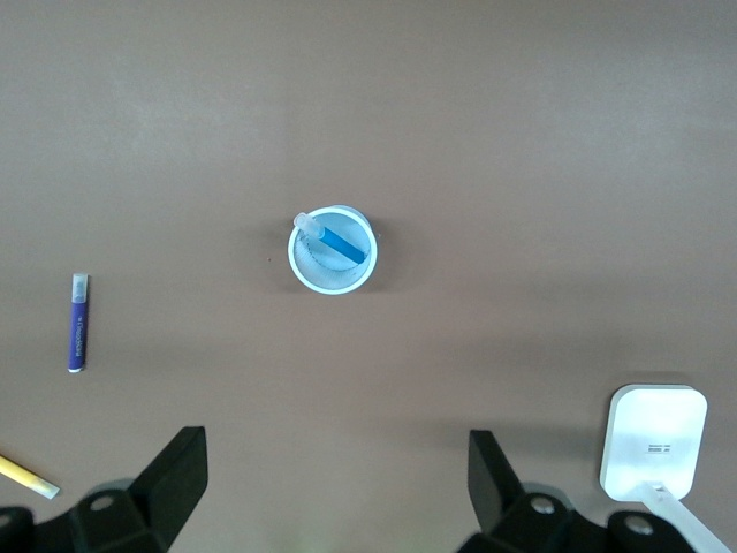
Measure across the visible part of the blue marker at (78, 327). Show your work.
Real size ~ 13.0 cm
Endpoints: (76, 371), (81, 273)
Apparent size = sqrt((81 - 76)**2 + (371 - 273)**2) = 98 px
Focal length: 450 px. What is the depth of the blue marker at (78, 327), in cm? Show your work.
Depth = focal length * real size / apparent size = 450 * 13.0 / 98 = 59.7 cm
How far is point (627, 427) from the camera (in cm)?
58.2
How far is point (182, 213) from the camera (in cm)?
54.2
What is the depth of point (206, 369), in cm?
58.4
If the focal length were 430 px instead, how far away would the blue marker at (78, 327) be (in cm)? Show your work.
Depth = focal length * real size / apparent size = 430 * 13.0 / 98 = 57.0 cm
